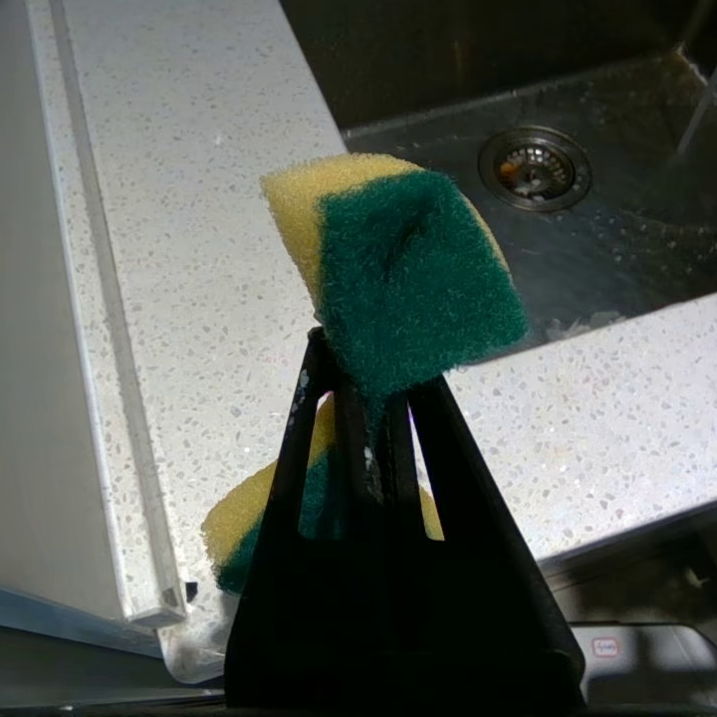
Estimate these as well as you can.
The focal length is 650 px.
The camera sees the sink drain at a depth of 27.4 inches.
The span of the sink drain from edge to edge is 4.6 inches.
